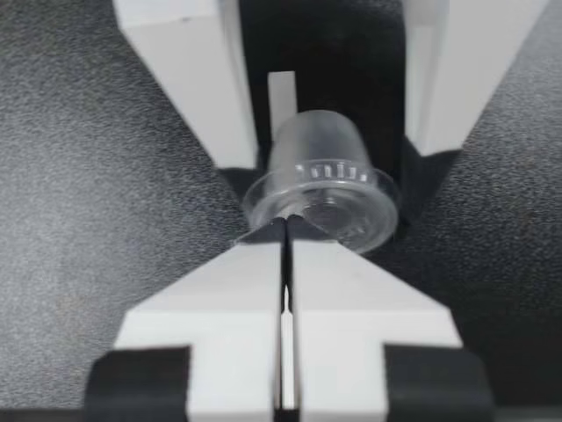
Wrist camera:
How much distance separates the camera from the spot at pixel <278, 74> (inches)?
The depth is 7.3 in.
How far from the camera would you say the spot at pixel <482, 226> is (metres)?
I'd say 0.175 m.
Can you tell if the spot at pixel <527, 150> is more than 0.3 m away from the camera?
No
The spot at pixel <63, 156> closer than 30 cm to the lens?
Yes
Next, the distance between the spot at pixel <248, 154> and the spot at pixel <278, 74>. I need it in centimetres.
Just about 6.1 cm.
